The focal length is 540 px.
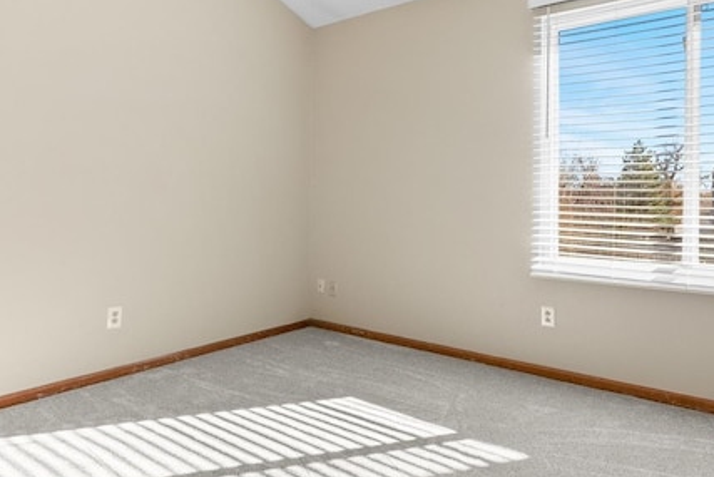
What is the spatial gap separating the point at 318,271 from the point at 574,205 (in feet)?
6.81

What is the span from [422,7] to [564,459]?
284 cm

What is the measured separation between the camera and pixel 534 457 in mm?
2180

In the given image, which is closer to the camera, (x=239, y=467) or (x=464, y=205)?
(x=239, y=467)

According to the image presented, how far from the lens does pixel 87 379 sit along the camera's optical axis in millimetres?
3053

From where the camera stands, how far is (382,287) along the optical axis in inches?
155

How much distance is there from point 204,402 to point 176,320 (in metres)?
0.84

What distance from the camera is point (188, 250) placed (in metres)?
3.52

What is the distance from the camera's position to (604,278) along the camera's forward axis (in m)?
2.84

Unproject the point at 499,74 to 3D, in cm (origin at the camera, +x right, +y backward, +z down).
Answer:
(87, -321, -100)

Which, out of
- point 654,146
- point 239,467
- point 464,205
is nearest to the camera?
point 239,467

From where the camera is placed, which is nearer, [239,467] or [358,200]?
[239,467]

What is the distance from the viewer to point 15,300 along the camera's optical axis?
2795 mm

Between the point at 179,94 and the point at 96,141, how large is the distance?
0.61 meters

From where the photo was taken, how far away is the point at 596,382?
2935 millimetres

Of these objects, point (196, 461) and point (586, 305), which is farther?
point (586, 305)

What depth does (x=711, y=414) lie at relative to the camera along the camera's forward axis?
2560mm

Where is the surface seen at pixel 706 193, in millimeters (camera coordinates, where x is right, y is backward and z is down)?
(1726, -2576, -223)

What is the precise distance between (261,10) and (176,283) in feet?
6.59

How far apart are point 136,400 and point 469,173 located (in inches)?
89.0

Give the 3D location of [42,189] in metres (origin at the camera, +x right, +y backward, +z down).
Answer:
(-1.59, -2.84, -0.25)

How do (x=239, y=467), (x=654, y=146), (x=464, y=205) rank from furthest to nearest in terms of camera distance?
1. (x=464, y=205)
2. (x=654, y=146)
3. (x=239, y=467)

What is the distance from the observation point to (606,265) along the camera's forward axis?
295 centimetres
